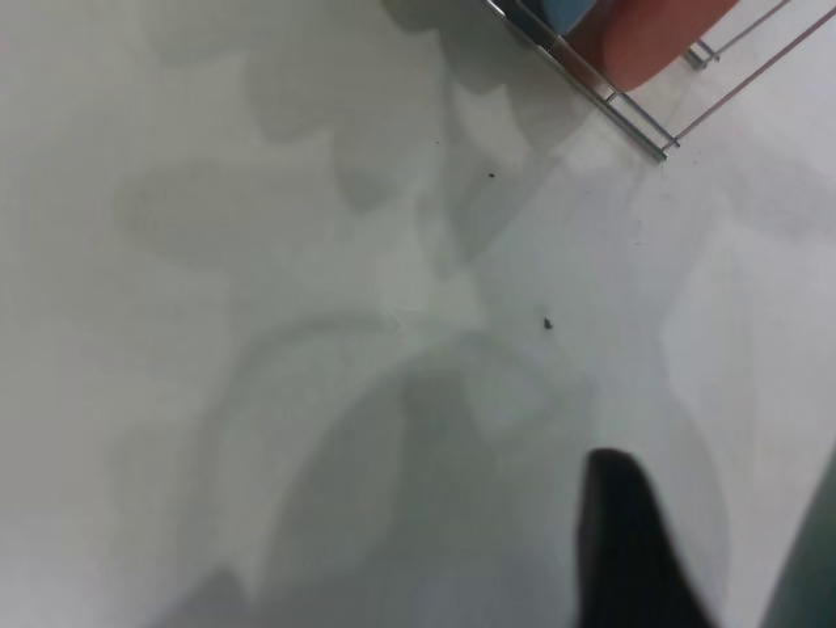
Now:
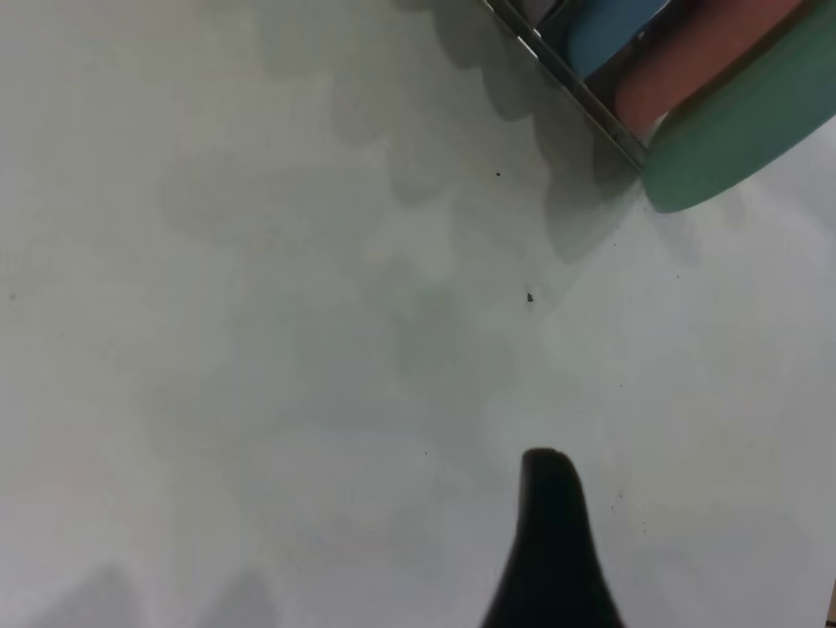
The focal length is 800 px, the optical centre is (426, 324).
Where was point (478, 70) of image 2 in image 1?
[433, 33]
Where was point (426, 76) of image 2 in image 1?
[369, 46]
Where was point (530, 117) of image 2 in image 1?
[502, 88]
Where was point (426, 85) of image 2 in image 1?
[370, 57]
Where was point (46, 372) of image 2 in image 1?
out of view
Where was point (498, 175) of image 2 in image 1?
[471, 161]
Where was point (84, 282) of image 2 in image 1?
out of view
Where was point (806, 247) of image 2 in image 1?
[830, 209]
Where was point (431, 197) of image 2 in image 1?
[390, 198]
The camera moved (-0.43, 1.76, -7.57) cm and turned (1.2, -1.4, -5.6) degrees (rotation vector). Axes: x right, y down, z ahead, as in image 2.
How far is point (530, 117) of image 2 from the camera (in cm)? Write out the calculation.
Match in image 1: (502, 88)
Lens distortion: small
With the camera's turn undone = (502, 88) rotated by (-1.2, 1.4, 5.6) degrees = (543, 115)
Parallax in x = 543 - 530 = 13 px
Pixels from centre = 543 - 426 = 117 px
Depth = (focal length * move right - pixels from centre * move ahead) / parallax = (800 * (-0.43) - 117 * (-7.57)) / 13 = (-344 - (-885.69)) / 13 = 541.69 / 13 = 41.7 cm
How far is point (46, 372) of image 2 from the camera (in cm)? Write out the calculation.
Match in image 1: out of view, so can't triangulate
Depth: about 25.5 cm
